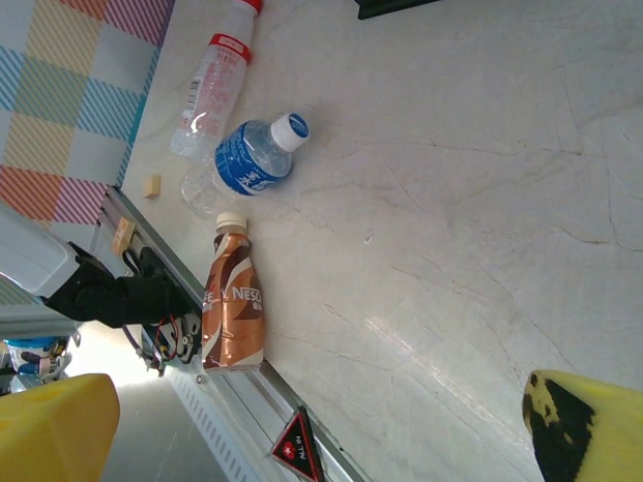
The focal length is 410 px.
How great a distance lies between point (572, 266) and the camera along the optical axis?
243 millimetres

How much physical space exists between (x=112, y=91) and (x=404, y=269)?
61.3cm

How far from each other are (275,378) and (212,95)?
1.014 ft

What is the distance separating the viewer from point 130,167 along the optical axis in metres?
0.682

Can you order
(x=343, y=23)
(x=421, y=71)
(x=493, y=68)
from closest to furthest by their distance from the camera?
(x=493, y=68)
(x=421, y=71)
(x=343, y=23)

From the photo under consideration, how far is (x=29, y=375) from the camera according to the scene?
824mm

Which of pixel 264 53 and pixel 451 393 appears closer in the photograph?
pixel 451 393

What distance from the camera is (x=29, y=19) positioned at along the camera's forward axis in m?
0.564

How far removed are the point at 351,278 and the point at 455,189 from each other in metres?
0.114

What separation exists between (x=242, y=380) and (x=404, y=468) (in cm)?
19.9

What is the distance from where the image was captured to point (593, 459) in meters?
0.073

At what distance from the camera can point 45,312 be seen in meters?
0.738

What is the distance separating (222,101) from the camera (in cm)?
45.2

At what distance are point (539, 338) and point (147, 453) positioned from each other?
1.773ft

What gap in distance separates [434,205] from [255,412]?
0.913 feet

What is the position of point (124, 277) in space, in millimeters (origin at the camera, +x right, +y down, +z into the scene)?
(-245, 46, 500)

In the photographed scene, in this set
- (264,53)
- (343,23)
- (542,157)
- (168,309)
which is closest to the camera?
(542,157)

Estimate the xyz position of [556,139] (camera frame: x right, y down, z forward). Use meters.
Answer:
(0.146, -0.063, 0.254)

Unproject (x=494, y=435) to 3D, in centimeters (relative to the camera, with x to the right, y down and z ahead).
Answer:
(11.2, 12.6, 26.3)

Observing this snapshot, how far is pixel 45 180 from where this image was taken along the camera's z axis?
670 mm

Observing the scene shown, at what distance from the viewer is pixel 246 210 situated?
456mm

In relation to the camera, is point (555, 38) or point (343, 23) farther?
point (343, 23)
